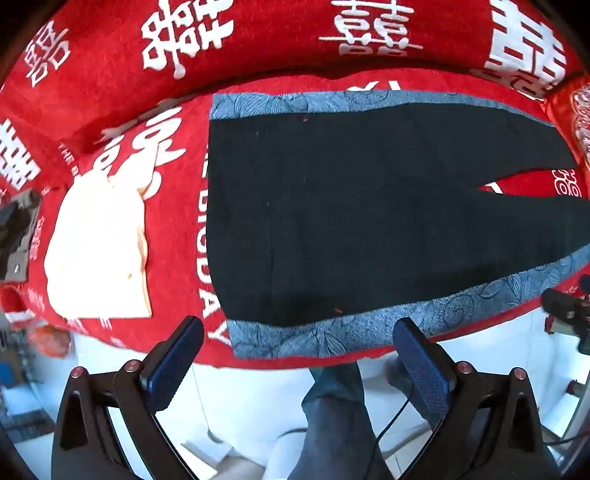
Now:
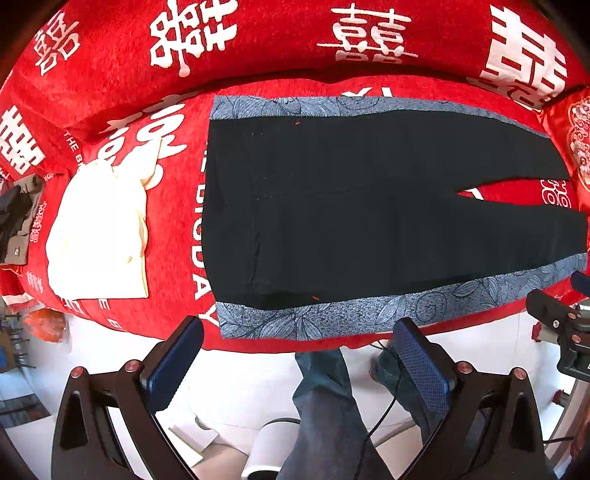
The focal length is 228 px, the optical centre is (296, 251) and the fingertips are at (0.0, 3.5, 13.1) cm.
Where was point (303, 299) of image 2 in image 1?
[323, 311]
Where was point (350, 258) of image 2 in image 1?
[373, 264]
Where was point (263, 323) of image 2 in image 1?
[282, 342]
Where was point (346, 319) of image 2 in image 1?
[373, 331]
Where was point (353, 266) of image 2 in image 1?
[376, 272]
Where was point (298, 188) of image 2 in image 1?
[312, 188]
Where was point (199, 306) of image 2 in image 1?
[208, 324]
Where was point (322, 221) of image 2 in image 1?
[340, 224]
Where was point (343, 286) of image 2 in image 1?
[367, 295]
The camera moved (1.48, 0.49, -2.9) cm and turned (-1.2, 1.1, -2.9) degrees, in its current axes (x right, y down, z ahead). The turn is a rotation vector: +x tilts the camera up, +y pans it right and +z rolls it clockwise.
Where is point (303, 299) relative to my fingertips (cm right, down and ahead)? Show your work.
Same point in image 1: (323, 311)
Lens distortion: too large to triangulate
Depth ≈ 27.1 cm
Right of the camera = (x - centre x) * depth / focal length = (303 - 296) * 27.1 / 228 = 0.8 cm
Down from the camera = (y - centre y) * depth / focal length = (299 - 251) * 27.1 / 228 = 5.7 cm
Offset = (right, down, depth) - fingertips = (0.8, 5.7, 27.1) - (0.0, 3.5, 13.1) = (0.8, 2.2, 14.0) cm
If I closed now, would that point be between the fingertips? no
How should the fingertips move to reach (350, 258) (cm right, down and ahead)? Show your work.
Same point in image 1: (373, 264)
Lens distortion: too large to triangulate
Depth ≈ 27.3 cm
Right of the camera = (x - centre x) * depth / focal length = (350 - 296) * 27.3 / 228 = 6.5 cm
Down from the camera = (y - centre y) * depth / focal length = (258 - 251) * 27.3 / 228 = 0.8 cm
Offset = (right, down, depth) - fingertips = (6.5, 0.8, 27.3) - (0.0, 3.5, 13.1) = (6.5, -2.7, 14.2) cm
If I closed now, would that point be between the fingertips? no
